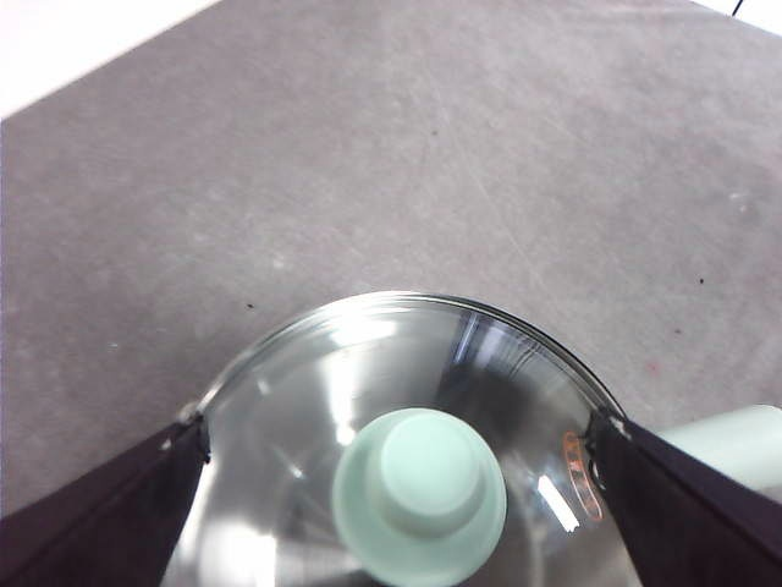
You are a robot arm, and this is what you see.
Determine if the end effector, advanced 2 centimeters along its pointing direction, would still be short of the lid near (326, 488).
Yes.
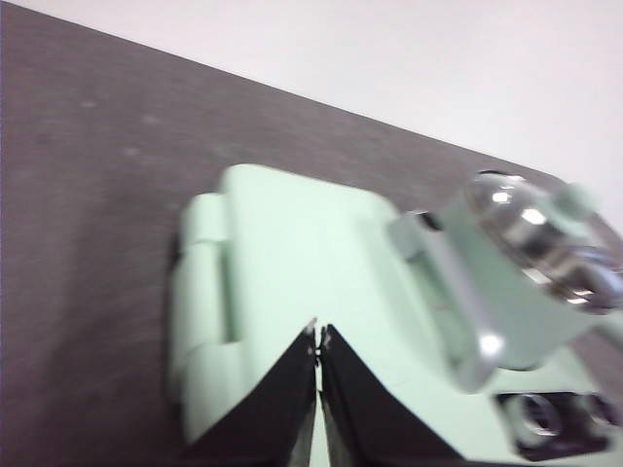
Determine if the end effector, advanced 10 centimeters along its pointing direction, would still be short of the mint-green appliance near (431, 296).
Yes.
